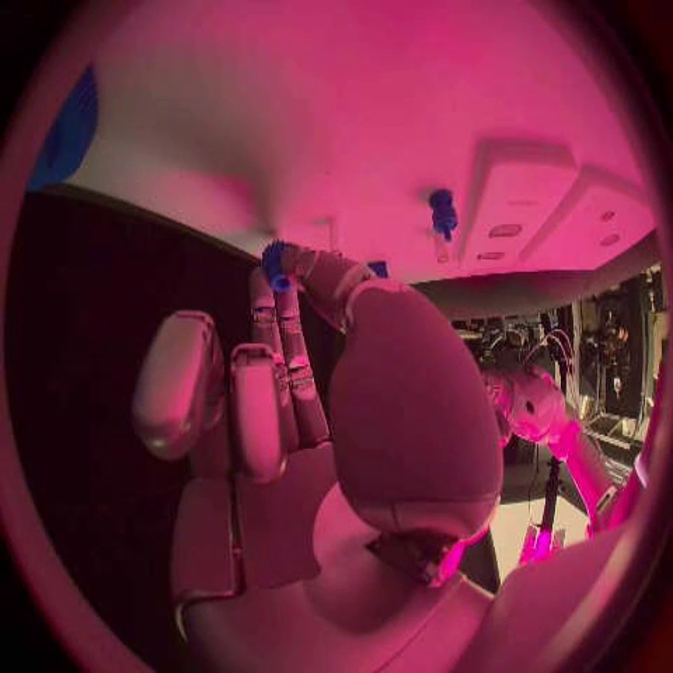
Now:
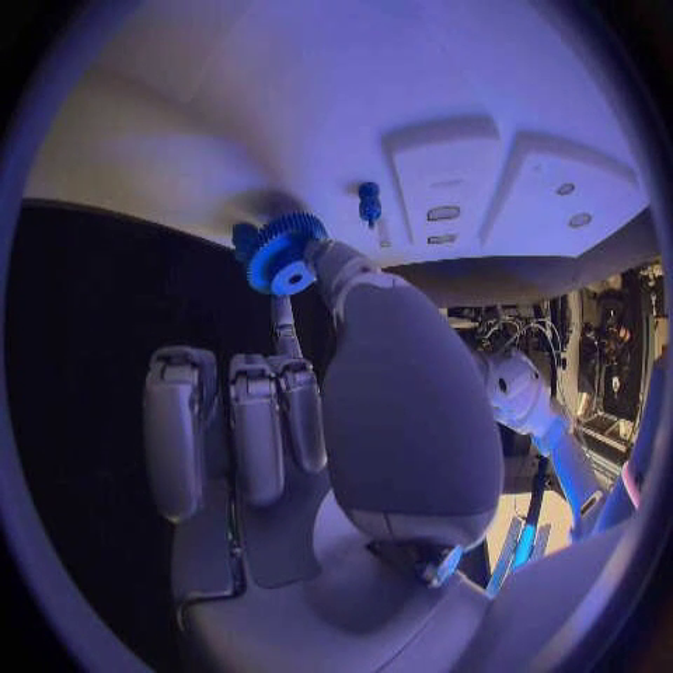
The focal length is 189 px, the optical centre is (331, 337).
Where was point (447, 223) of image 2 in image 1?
[503, 240]
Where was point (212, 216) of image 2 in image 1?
[246, 212]
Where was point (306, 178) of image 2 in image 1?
[381, 175]
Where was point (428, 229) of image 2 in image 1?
[483, 244]
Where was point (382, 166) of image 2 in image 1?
[465, 175]
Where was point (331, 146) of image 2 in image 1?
[426, 141]
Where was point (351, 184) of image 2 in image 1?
[426, 190]
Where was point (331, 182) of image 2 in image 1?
[407, 185]
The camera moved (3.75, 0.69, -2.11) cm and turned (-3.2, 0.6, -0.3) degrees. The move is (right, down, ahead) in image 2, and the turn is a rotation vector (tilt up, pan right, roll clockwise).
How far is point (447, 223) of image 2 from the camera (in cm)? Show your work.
Match in image 1: (503, 240)
Lens distortion: too large to triangulate
Depth by eye ≈ 11.4 cm
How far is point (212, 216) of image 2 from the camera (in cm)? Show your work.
Match in image 1: (246, 212)
Lens distortion: too large to triangulate
Depth by eye ≈ 11.5 cm
